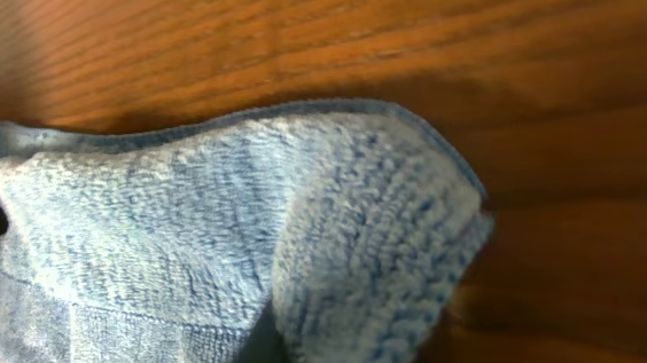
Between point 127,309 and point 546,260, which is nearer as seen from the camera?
point 546,260

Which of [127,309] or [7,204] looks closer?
[127,309]

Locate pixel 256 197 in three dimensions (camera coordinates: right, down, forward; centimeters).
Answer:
(-1.9, 0.4, 10.2)

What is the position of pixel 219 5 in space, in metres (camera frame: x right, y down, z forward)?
(-0.034, -0.057, 0.117)

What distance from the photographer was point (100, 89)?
0.154 metres

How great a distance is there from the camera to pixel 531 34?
0.075m

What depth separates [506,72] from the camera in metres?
0.077

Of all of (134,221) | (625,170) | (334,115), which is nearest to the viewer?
(625,170)

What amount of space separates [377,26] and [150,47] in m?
0.091

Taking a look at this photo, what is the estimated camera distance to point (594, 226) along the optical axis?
7.2 centimetres

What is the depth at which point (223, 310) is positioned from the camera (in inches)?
4.45

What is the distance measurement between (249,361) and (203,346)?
67 mm

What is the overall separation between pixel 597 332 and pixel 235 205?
0.282 feet

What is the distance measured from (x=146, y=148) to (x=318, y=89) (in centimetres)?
7.4

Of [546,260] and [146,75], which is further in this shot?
[146,75]

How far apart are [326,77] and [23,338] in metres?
0.193

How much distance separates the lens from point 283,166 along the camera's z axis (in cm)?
9.6

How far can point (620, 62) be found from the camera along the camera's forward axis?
68 mm

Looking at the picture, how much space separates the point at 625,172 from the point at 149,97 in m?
0.142

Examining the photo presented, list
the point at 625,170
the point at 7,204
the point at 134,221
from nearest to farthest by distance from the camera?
the point at 625,170, the point at 134,221, the point at 7,204

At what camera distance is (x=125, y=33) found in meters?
0.143

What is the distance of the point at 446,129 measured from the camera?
0.275 feet

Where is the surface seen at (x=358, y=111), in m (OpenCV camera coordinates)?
(0.009, -0.018, 0.094)
